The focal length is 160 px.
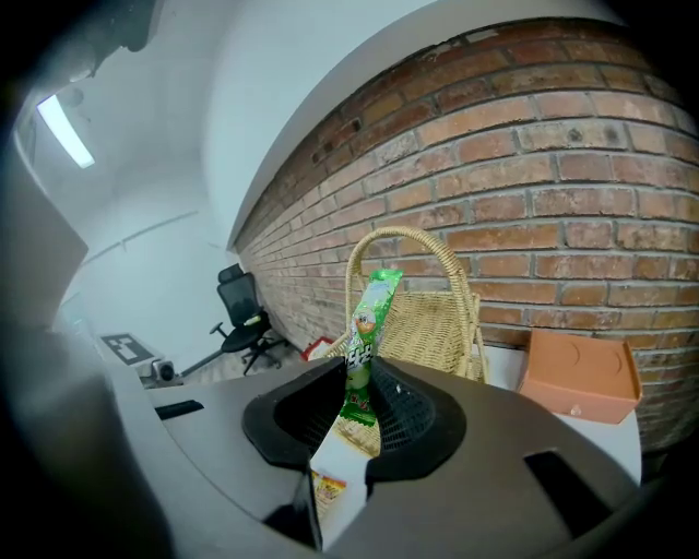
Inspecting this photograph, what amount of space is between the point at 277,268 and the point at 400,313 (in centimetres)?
104.7

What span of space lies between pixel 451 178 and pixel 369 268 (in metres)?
0.335

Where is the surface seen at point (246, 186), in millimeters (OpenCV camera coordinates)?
(-502, -415, 613)

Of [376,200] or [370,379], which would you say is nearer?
[370,379]

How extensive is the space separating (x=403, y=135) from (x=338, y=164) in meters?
0.217

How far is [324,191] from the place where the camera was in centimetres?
51.9

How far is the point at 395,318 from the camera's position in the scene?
280mm

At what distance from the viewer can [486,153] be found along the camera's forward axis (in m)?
0.211

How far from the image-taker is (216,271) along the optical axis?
2.017 metres

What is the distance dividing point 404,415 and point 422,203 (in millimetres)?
380

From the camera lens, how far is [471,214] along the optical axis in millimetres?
279

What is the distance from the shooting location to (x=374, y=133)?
331 millimetres

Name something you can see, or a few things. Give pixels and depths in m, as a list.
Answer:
- green snack packet (369,326): 0.112 m

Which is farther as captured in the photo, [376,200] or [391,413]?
[376,200]

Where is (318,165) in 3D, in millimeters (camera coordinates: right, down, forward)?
(-129, -379, 489)

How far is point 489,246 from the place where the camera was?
0.277 m

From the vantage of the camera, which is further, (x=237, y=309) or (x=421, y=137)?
(x=237, y=309)

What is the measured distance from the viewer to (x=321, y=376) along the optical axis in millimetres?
82
